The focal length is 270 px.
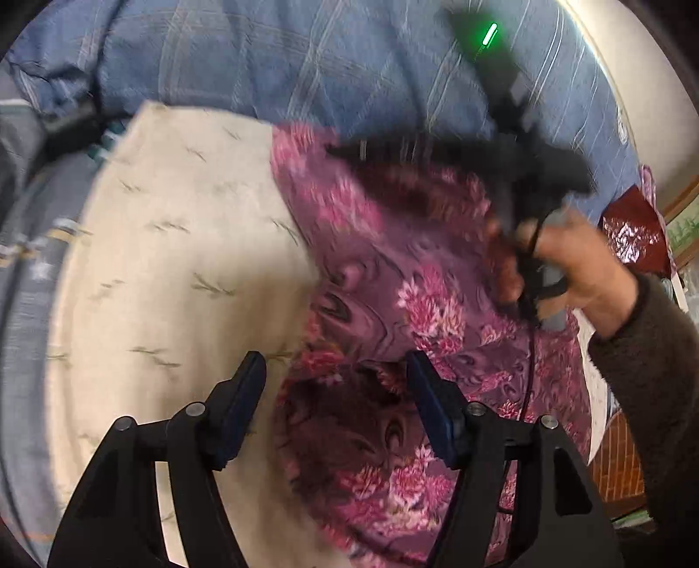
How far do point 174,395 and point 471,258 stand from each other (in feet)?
0.56

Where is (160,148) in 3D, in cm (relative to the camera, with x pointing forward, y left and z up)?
(16.4, 14.6, 11.5)

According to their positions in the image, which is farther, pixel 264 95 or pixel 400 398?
pixel 264 95

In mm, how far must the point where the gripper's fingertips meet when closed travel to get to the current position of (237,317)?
56

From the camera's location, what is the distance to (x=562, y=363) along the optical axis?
24.1 centimetres

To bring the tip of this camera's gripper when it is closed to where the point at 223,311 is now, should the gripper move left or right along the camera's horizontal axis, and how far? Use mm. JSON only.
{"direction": "left", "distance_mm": 60}

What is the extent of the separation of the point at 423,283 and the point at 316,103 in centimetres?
20.0

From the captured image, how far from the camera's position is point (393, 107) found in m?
0.23

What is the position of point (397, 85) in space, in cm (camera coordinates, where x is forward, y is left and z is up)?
(21.1, -6.0, 20.4)

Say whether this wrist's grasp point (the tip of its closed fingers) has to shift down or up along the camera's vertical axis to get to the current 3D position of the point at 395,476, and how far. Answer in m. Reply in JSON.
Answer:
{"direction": "down", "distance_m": 0.062}

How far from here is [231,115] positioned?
0.692ft

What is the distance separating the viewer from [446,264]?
142mm

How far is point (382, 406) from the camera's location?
12.6 centimetres

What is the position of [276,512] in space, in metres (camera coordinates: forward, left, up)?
(0.090, 0.029, -0.104)

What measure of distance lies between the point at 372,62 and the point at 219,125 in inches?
6.19

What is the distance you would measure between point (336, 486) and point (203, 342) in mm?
93

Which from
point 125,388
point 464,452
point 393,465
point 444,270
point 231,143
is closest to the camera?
point 464,452

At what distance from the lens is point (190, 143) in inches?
7.01

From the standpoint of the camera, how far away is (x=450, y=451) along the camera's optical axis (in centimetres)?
6.4

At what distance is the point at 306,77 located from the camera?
0.19 m

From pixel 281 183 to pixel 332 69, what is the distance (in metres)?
0.13

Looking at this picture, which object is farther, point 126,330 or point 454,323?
point 454,323

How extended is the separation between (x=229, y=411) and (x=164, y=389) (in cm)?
5.0

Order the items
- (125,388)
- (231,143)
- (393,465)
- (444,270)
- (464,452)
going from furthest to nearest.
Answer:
(231,143) → (444,270) → (393,465) → (125,388) → (464,452)

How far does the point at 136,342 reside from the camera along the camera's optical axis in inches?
4.00

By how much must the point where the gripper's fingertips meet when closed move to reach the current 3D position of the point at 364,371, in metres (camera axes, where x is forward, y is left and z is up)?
(0.000, -0.013, -0.007)

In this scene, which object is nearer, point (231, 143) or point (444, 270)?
point (444, 270)
